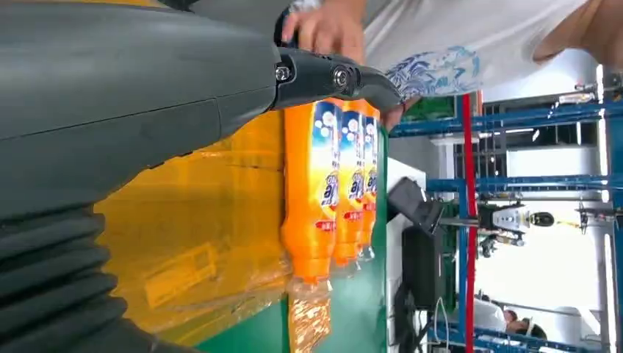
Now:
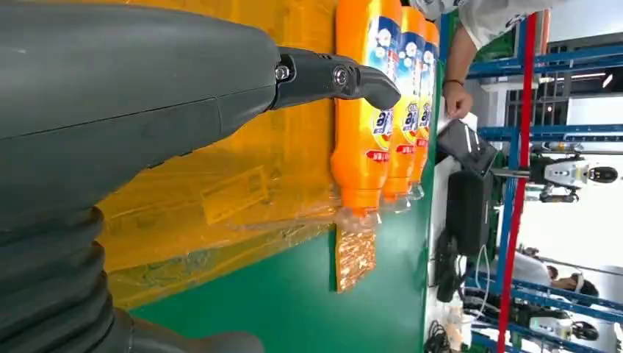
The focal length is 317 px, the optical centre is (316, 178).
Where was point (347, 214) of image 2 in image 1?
[298, 283]
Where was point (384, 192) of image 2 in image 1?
[335, 258]
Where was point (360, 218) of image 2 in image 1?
[311, 286]
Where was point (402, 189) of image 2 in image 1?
[352, 253]
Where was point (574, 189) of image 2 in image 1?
[519, 234]
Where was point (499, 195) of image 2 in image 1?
[454, 242]
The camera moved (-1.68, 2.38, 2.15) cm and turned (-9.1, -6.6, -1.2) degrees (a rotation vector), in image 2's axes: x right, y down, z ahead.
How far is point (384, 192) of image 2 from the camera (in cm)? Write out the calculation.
Same point in image 1: (335, 258)
Lens distortion: small
Corrected for the turn = (335, 258) rotated by (9.1, 6.6, 1.2) degrees = (370, 207)
Parallax in y = 207 - 192 = 15 px
Pixels from centre = 207 - 178 = 29 px
Depth = (focal length * move down - pixels from centre * move ahead) / parallax = (317 * 2.38 - 29 * 2.15) / 15 = (754.46 - 62.35) / 15 = 692.11 / 15 = 46.1 cm
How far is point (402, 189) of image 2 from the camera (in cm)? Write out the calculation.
Same point in image 1: (352, 253)
Lens distortion: small
Corrected for the turn = (352, 253) rotated by (9.1, 6.6, 1.2) degrees = (387, 203)
Parallax in x = 387 - 402 = -15 px
Pixels from centre = 387 - 316 = 71 px
Depth = (focal length * move right - pixels from centre * move ahead) / parallax = (317 * (-1.68) - 71 * 2.15) / (-15) = (-532.56 - 152.65) / (-15) = -685.21 / (-15) = 45.7 cm
